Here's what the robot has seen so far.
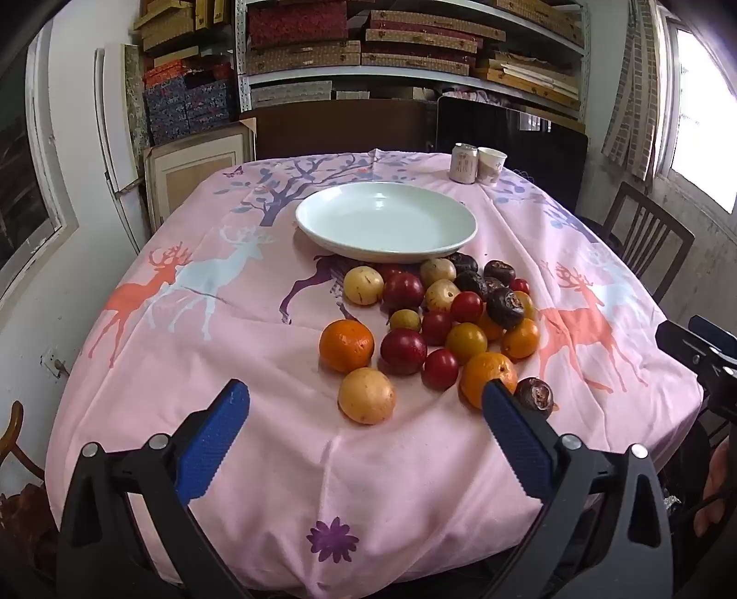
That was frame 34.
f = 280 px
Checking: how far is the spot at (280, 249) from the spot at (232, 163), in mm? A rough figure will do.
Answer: 1079 millimeters
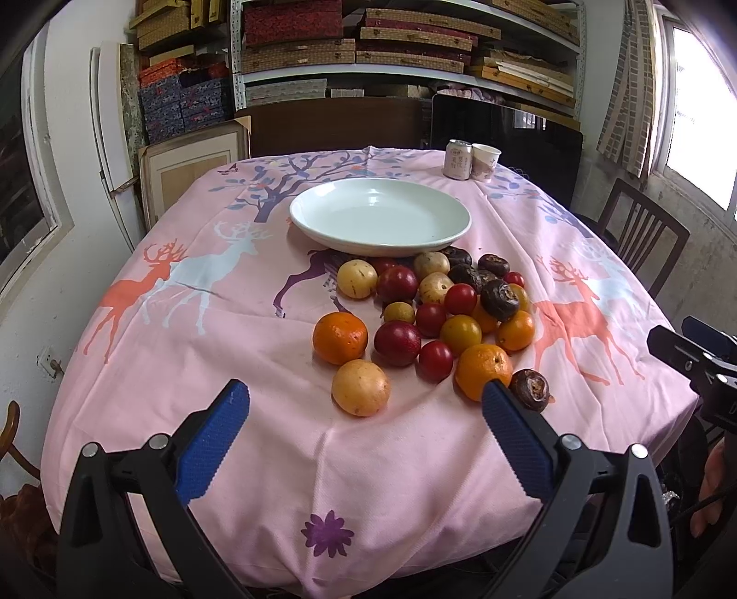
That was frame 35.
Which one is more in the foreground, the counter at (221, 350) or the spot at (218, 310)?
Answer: the counter at (221, 350)
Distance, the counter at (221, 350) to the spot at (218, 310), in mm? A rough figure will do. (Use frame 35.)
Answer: 60 millimeters
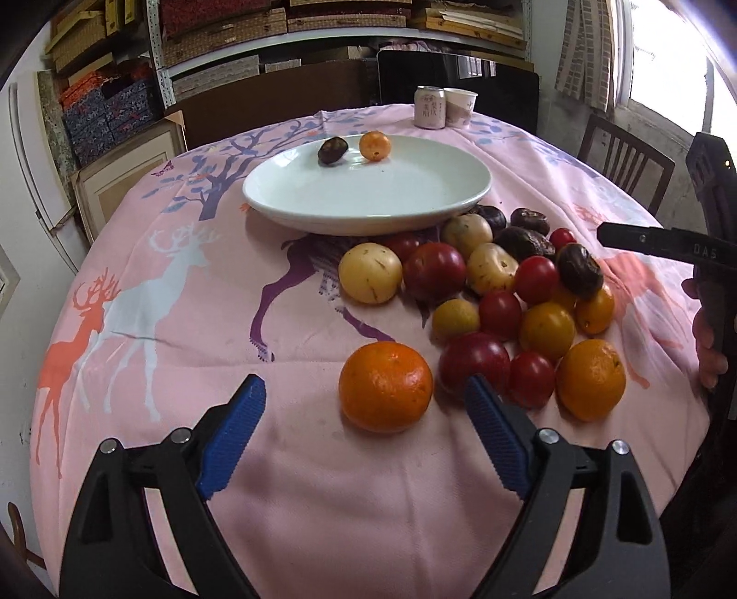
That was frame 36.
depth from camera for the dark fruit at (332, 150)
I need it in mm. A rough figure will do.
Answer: 320 millimeters
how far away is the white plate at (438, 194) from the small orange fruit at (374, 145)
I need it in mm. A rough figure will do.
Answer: 115 millimeters
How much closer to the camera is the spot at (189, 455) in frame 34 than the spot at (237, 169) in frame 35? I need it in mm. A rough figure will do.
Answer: 582 millimeters
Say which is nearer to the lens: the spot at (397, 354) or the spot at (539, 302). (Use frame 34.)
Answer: the spot at (397, 354)
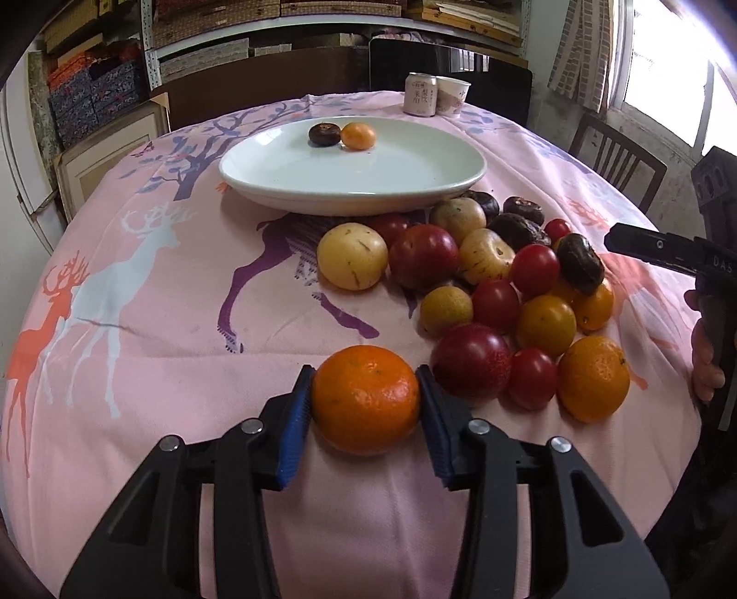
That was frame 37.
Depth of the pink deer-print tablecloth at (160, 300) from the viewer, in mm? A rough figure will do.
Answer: 160 millimeters
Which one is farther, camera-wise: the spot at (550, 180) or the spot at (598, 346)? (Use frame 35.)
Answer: the spot at (550, 180)
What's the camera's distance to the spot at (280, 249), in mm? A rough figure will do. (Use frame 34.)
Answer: 375 millimeters
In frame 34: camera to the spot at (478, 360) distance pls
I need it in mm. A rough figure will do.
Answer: 204 millimeters
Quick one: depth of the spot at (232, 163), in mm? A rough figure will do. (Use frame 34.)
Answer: 1122 millimeters
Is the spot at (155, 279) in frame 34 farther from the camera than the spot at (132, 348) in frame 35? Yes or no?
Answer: yes
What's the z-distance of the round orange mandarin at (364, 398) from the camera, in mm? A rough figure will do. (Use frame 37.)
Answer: 94 millimeters
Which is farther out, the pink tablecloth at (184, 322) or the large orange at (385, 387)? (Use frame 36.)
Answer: the pink tablecloth
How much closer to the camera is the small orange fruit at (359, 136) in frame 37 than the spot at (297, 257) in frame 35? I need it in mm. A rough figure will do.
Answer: 69 millimeters
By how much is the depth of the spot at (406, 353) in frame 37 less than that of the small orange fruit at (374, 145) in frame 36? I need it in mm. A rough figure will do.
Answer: 168 millimeters
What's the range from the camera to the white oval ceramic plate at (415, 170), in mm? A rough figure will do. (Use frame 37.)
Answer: 263 millimeters
